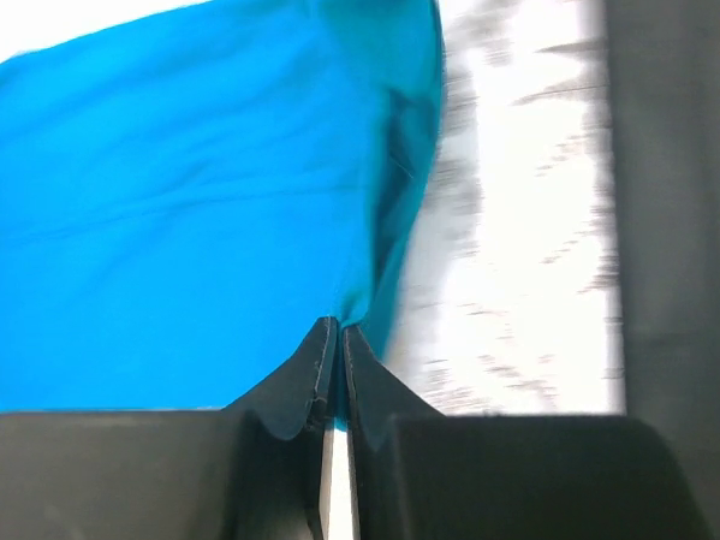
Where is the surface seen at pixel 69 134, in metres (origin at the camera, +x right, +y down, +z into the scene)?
(-0.162, -0.076, 0.254)

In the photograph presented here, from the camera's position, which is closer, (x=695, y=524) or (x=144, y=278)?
(x=695, y=524)

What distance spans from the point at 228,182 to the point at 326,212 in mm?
54

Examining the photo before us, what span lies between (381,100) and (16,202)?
21.5 centimetres

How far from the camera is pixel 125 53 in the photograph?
0.248 metres

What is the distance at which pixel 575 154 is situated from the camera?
0.210m

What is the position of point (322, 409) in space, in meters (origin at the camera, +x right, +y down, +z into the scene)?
(-0.006, 0.024, 0.080)

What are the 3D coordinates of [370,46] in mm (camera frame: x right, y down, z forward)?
(5, -102, 215)

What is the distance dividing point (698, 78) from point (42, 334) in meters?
0.347

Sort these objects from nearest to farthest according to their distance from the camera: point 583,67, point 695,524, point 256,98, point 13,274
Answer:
point 695,524 → point 583,67 → point 256,98 → point 13,274

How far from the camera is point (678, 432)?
202 millimetres

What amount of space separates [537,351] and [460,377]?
0.036 m

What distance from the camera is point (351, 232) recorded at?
22.5 centimetres

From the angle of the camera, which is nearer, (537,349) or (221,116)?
(537,349)

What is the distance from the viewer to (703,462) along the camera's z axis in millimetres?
200

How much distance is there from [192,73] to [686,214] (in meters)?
0.241

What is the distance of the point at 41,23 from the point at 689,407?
38.4 cm

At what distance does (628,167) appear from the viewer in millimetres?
207

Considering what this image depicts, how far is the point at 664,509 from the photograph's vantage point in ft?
0.097

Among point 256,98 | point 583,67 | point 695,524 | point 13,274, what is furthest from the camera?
point 13,274

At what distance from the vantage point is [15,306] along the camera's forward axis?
26.0cm

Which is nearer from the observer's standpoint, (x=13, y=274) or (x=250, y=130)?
(x=250, y=130)

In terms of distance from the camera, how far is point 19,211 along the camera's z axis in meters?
0.260
